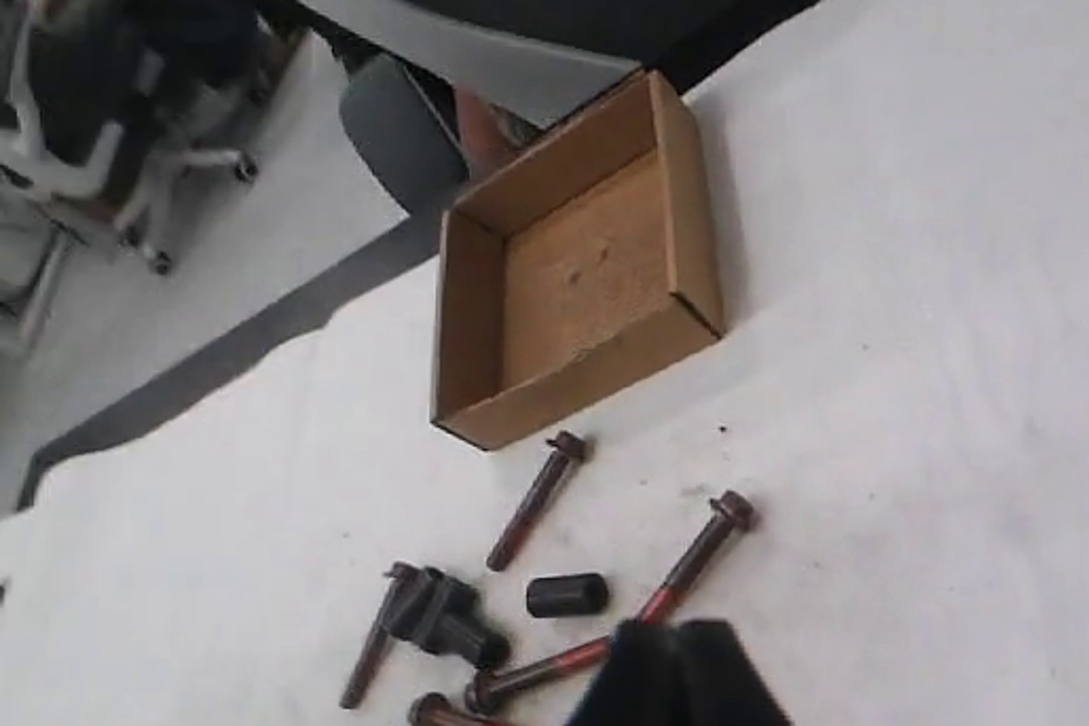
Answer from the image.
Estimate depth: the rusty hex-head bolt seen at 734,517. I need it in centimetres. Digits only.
40.8
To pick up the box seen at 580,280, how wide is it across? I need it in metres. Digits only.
0.163
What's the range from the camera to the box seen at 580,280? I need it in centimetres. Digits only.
55.3
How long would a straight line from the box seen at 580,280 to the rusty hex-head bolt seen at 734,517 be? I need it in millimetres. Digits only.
197
